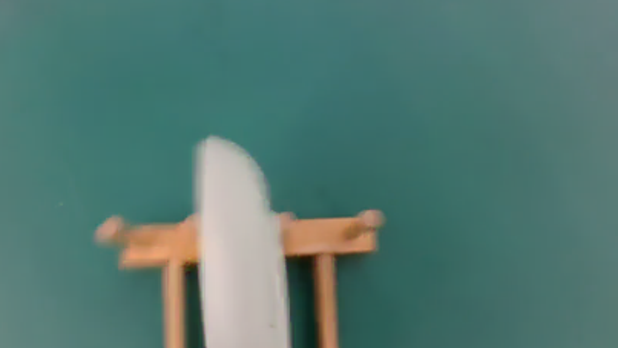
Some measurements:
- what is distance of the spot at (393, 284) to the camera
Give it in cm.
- Roughly 44.8 centimeters.
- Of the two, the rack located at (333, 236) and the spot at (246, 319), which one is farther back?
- The rack located at (333, 236) sits farther back.
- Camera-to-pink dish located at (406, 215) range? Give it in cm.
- I can't see the pink dish here.
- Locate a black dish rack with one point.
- I can't tell, because I don't see any black dish rack.
